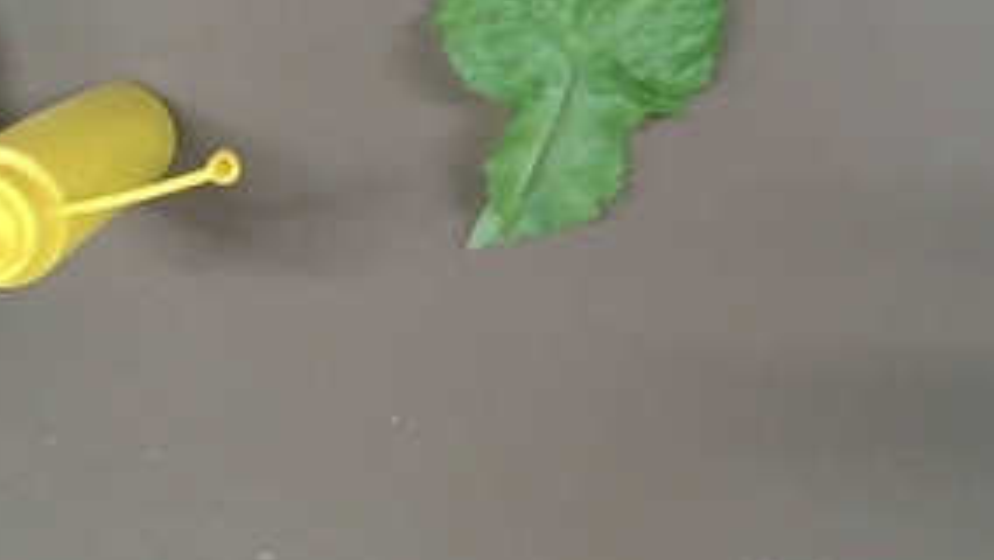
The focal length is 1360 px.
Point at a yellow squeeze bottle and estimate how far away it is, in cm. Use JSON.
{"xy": [22, 194], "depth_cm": 42.6}
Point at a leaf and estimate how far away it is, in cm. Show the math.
Position in the image: (575, 12)
Edge pixels: (450, 59), (723, 13)
Apparent size = √((723 - 450)² + (59 - 13)²) = 277 px
Physical size ≈ 10.9 cm
Depth = focal length × physical size / apparent size = 1360 × 10.9 / 277 = 53.5 cm
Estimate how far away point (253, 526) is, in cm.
60.3
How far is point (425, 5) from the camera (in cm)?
55.6
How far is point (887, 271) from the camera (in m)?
0.566
